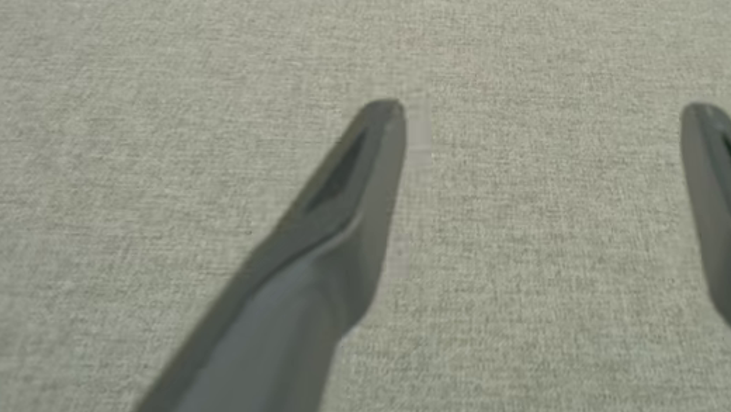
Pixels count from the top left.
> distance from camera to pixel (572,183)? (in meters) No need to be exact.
0.21 m.
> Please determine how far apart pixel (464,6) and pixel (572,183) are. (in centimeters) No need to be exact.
10 cm.
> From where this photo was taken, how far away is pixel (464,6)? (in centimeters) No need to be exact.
28 cm.
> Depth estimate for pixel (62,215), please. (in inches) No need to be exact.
9 in.
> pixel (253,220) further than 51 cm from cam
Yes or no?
No.
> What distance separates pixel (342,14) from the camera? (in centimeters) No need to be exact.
28 cm.
